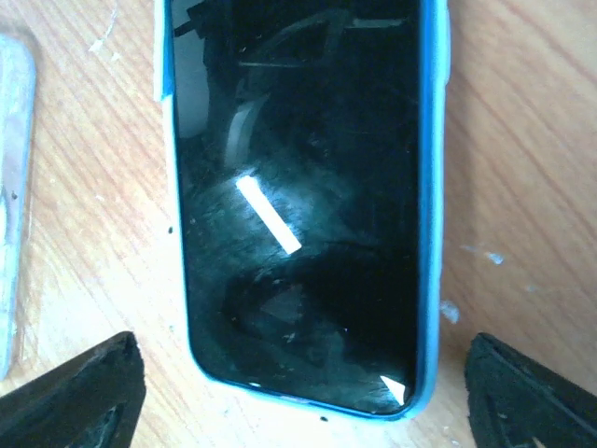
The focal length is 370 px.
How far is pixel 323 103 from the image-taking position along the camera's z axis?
90 millimetres

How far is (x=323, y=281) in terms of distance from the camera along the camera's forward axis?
0.095m

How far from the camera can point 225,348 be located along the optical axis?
10.9cm

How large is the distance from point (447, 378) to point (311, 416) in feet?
0.145

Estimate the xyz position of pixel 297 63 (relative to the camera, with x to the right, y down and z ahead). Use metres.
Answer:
(0.000, -0.040, 0.091)

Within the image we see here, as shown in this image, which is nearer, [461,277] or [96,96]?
[461,277]

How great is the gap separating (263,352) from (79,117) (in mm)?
111

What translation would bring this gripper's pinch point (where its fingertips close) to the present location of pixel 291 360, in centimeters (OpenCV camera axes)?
(-0.3, 0.6, 0.6)

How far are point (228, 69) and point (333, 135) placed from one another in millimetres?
35

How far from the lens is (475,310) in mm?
96

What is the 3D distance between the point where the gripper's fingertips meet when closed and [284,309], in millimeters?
11

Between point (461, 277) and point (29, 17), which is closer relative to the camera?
point (461, 277)

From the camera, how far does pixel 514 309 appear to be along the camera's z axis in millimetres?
92

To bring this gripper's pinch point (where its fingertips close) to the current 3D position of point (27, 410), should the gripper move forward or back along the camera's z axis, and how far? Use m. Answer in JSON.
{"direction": "back", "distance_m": 0.038}

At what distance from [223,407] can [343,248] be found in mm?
77

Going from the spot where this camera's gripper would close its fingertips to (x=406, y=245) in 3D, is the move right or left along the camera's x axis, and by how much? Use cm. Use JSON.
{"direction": "right", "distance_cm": 2.4}

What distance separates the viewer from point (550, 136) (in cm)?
8.6

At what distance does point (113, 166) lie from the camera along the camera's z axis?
0.438 ft

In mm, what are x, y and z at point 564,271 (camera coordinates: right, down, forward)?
(65, 12, 88)

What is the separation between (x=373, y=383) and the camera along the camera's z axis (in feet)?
0.306

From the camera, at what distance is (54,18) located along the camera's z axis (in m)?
0.137

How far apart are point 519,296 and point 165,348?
0.379 ft

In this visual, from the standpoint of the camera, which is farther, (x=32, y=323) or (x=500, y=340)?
(x=32, y=323)

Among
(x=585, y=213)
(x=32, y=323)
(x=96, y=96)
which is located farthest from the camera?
(x=32, y=323)

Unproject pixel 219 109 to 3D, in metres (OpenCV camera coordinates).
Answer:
(-0.022, -0.031, 0.100)

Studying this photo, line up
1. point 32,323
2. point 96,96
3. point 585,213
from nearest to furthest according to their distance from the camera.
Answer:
point 585,213 → point 96,96 → point 32,323

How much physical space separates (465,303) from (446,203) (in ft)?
0.089
